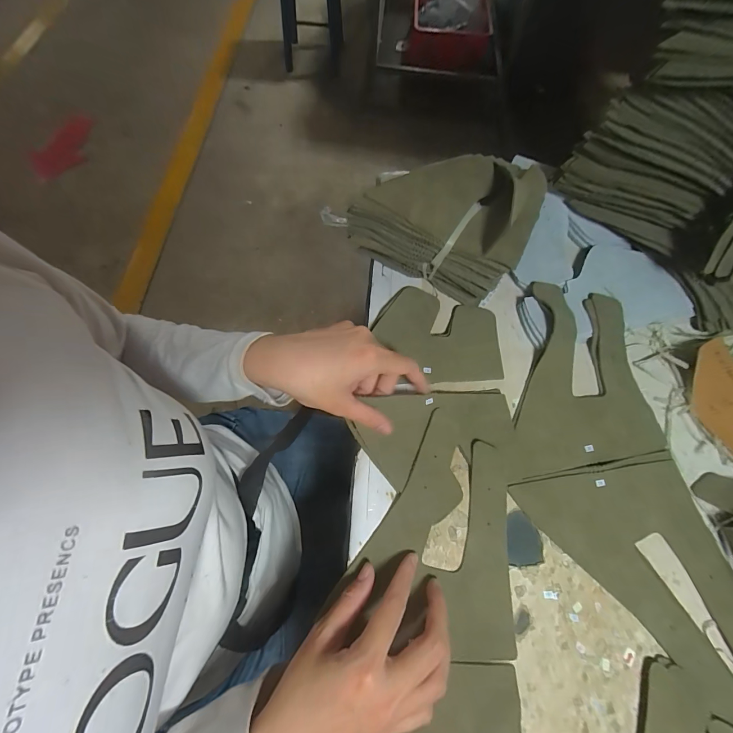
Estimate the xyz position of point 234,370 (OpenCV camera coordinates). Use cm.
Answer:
(-10.2, 0.3, 26.5)

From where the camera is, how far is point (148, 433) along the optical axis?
0.616ft

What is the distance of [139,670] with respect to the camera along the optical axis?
0.538ft

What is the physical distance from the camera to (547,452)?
0.316 m

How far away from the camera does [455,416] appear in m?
0.319

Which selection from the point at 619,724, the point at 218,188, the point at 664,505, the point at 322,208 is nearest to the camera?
the point at 619,724

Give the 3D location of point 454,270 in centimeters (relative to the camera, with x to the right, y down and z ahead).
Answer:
(8.6, -9.4, 33.9)

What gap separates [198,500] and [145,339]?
0.173 m

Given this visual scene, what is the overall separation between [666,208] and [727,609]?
35.4 centimetres

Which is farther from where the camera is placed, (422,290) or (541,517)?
(422,290)

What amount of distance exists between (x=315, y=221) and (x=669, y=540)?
1.574 metres

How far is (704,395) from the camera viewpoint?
34.0cm

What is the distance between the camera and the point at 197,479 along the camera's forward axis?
0.203m

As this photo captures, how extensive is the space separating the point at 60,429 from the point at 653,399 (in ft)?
1.520

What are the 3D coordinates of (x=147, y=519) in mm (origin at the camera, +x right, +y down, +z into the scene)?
(-111, 77, 175)

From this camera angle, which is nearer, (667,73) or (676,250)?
(667,73)

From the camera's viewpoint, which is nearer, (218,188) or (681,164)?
(681,164)

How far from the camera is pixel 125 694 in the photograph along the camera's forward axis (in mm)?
157

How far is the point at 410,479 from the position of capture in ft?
0.975

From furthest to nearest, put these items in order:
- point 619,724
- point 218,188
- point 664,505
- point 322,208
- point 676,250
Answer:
point 218,188
point 322,208
point 676,250
point 664,505
point 619,724

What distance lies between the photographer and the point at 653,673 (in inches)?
10.08

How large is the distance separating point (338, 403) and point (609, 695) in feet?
0.966

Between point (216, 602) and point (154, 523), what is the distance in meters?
0.130
